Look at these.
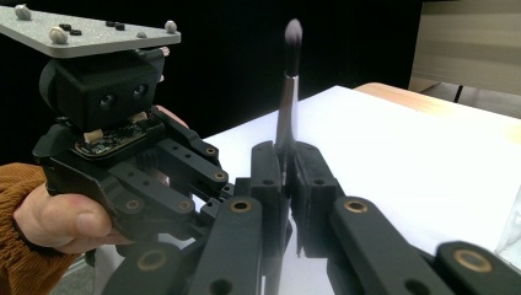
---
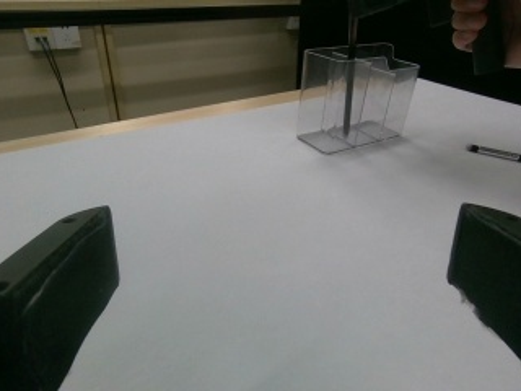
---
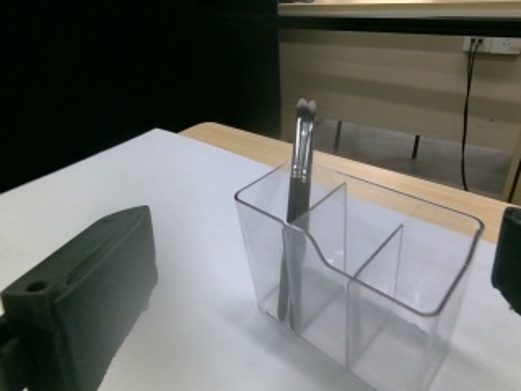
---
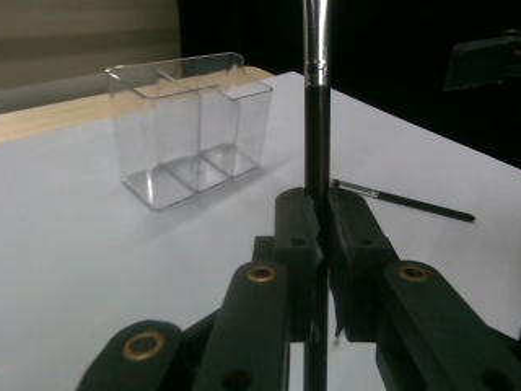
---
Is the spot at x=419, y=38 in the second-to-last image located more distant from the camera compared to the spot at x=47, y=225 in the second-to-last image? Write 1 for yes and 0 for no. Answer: 1
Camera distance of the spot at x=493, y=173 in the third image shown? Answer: 152.4 centimeters.
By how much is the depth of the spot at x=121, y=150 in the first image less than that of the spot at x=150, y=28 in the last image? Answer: 139.1 centimeters.
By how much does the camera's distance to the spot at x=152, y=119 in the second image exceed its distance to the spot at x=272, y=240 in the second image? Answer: 25.2 centimeters.
